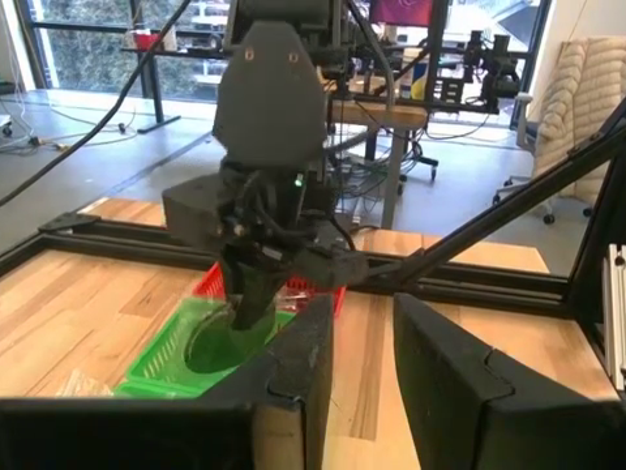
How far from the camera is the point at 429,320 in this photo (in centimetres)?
8.6

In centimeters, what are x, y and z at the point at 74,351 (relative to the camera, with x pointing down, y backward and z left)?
(11.9, -43.8, 24.3)

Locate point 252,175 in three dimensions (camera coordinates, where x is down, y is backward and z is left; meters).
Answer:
(-0.039, -0.282, 0.040)

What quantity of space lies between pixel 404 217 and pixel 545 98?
1168mm

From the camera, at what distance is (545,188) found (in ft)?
1.444

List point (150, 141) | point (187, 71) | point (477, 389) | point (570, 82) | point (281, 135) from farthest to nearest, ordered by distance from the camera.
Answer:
point (187, 71) → point (150, 141) → point (570, 82) → point (281, 135) → point (477, 389)

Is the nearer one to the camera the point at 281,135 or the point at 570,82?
the point at 281,135

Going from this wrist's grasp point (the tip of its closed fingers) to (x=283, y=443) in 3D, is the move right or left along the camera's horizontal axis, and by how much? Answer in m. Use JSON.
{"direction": "left", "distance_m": 0.017}

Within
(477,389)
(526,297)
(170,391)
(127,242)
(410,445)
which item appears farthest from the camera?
(127,242)

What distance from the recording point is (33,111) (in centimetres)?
432.7

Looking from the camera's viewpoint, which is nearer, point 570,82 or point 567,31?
point 570,82

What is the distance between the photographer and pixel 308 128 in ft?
0.788

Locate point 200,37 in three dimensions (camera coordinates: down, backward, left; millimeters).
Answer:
(-1732, -3740, 987)

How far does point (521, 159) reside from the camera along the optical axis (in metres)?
3.958

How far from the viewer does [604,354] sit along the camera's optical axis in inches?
17.61

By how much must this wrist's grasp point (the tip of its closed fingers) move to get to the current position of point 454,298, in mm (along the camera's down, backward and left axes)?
(60, -415, -164)

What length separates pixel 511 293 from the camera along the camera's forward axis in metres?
0.526

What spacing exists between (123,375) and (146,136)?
159.12 inches

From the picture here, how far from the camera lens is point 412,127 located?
1677mm

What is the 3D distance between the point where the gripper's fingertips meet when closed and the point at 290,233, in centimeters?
21.3

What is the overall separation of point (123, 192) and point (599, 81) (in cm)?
305.2

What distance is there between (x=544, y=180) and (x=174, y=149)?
3.704m

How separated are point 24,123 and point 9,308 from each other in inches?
171.25

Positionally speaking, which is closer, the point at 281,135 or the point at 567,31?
the point at 281,135

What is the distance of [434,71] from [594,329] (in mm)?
1516

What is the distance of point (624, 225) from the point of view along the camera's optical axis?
43.9 centimetres

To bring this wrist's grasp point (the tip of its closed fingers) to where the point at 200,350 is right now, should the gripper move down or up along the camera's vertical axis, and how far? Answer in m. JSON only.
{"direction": "down", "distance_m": 0.089}
